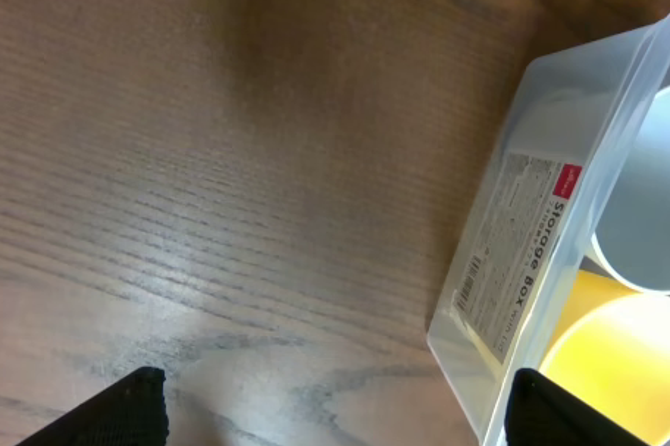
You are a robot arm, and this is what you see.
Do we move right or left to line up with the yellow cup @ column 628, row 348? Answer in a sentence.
To grasp the yellow cup @ column 628, row 348, the jaws have to slide right.

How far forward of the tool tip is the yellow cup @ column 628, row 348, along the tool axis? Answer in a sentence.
Looking down the gripper's axis, the fingertips are behind the yellow cup @ column 628, row 348 by 89 mm.

